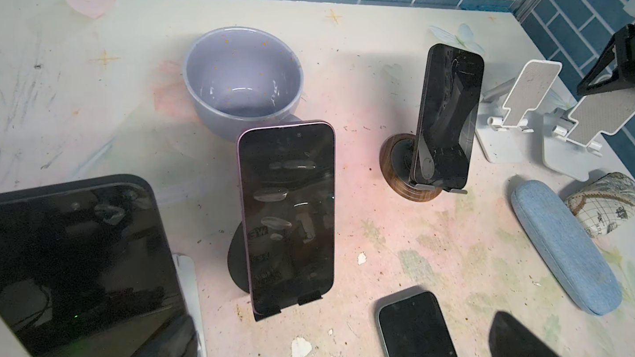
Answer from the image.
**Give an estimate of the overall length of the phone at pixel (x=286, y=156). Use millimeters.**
It measures roughly 144 millimeters.

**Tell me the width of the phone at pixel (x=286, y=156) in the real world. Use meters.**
About 0.070 meters across.

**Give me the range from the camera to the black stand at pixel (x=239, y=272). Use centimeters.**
It's 28.4 centimeters away.

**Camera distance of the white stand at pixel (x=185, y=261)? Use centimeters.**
Roughly 27.7 centimeters from the viewpoint.

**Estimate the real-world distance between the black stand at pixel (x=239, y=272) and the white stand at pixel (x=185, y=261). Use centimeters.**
My estimate is 4.9 centimeters.

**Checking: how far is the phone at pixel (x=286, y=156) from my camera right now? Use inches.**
8.3 inches, roughly.

